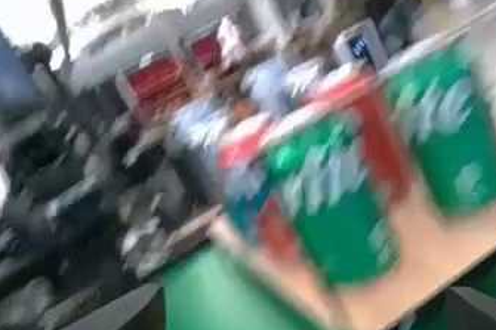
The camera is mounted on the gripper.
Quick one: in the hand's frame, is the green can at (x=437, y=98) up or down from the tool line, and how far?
That's 21 mm up, gripper frame.
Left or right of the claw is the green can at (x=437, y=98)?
right
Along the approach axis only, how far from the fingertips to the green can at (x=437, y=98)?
Around 241 mm to go.
